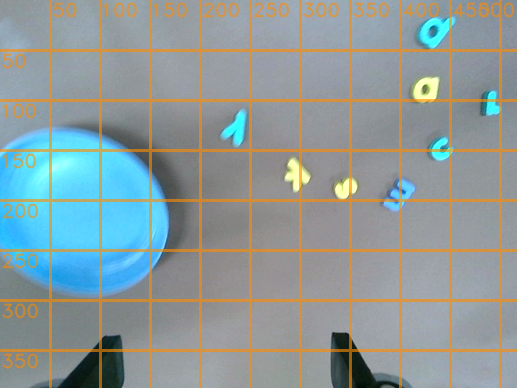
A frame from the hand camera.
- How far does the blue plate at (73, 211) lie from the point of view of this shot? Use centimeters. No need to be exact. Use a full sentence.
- The distance between the lens and the blue plate at (73, 211) is 40cm.
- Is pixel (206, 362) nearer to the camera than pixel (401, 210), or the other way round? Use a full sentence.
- Of pixel (401, 210) and pixel (206, 362), the one in front from the camera's view is pixel (401, 210).
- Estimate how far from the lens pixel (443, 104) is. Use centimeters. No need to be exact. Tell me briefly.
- In this image, the depth of pixel (443, 104) is roughly 39cm.
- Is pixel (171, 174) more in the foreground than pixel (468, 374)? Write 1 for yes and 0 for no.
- 1
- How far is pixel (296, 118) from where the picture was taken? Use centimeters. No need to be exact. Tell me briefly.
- Pixel (296, 118) appears at a camera distance of 39cm.
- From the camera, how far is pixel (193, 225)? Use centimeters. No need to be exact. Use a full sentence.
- The distance between the camera and pixel (193, 225) comes out to 42cm.
